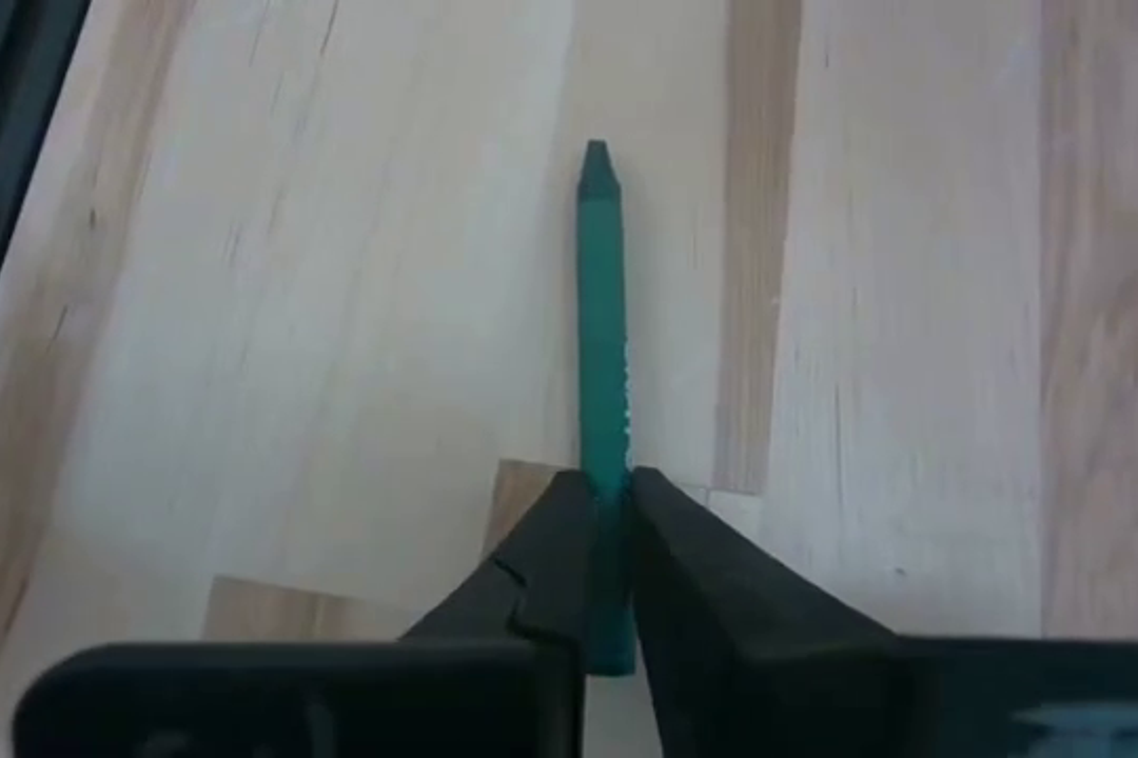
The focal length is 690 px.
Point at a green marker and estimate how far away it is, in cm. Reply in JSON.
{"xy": [603, 333], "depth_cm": 9.3}
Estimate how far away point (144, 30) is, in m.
0.102
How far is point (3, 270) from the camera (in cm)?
9.6
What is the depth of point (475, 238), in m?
0.097
